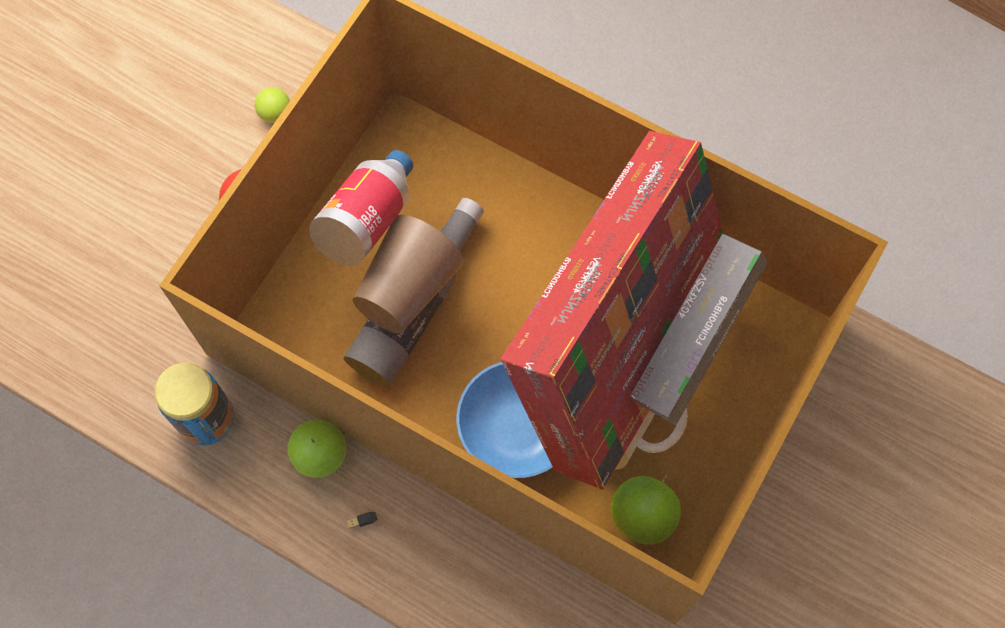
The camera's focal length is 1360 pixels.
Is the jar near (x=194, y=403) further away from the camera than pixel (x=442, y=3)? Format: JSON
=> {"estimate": false}
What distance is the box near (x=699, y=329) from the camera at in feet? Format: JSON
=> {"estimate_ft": 4.4}
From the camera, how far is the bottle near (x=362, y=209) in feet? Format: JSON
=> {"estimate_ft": 4.6}
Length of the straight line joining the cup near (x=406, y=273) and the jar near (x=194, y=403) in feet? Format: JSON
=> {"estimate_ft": 0.8}
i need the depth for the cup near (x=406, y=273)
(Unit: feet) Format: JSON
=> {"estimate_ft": 4.7}
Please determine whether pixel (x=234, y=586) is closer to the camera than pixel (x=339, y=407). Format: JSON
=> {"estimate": false}
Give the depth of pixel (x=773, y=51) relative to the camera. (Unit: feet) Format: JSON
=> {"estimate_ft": 8.2}
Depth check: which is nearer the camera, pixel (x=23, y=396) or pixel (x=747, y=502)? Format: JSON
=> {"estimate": "pixel (x=747, y=502)"}
